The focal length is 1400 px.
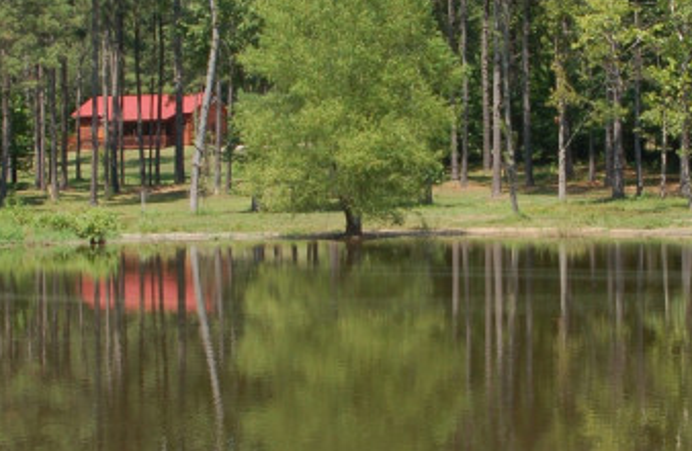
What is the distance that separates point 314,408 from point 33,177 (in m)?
63.9

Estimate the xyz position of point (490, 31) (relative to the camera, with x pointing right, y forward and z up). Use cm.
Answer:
(623, 5982, 835)

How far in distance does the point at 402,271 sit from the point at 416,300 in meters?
5.56

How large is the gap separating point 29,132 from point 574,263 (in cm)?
5115

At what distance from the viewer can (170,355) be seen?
59.2 feet

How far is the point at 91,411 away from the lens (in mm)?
14426

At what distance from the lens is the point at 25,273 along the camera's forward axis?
2985cm

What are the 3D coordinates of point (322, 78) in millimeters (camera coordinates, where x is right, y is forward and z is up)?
(-678, 40566, 4254)

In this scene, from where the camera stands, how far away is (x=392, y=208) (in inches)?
1609

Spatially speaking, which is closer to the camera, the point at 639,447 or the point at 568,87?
the point at 639,447

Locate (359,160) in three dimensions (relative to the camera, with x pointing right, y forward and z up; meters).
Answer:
(0.38, 39.11, 1.81)

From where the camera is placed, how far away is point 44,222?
39.9 meters

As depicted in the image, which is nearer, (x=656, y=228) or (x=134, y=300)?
(x=134, y=300)

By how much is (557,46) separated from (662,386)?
39.7m

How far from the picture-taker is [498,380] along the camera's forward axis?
15.7 m

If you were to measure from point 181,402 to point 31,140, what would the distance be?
6493 cm

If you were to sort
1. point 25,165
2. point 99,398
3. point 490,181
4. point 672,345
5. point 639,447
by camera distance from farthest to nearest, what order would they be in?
point 25,165
point 490,181
point 672,345
point 99,398
point 639,447

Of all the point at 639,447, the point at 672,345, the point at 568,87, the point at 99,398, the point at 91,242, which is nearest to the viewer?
the point at 639,447

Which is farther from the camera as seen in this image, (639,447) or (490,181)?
(490,181)

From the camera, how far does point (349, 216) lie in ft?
135

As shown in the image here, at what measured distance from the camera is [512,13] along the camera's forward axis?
60936mm

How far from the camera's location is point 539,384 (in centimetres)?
1544

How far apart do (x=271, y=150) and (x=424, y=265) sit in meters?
11.1
